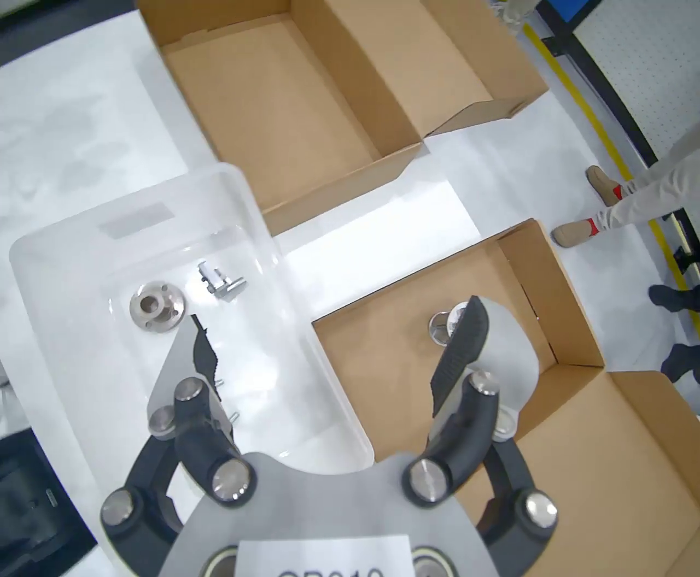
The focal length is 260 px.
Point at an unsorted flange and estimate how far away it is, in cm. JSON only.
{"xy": [158, 304], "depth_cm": 27.3}
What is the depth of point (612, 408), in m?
0.288
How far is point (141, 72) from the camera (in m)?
0.314
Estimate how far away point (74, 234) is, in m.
0.210
